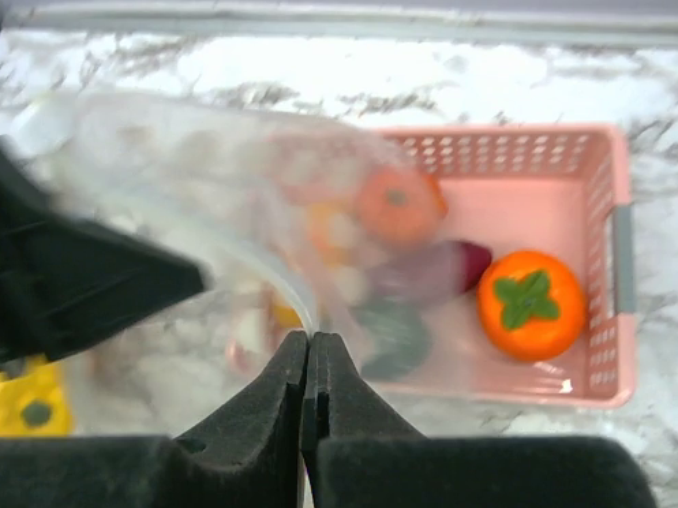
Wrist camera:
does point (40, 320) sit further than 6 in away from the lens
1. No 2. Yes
2.
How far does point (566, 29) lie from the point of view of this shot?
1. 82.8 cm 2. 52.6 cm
2.
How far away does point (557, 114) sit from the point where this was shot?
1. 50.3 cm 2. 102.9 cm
1.
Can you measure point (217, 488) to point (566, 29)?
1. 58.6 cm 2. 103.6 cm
1.
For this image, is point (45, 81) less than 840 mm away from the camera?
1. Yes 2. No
1.
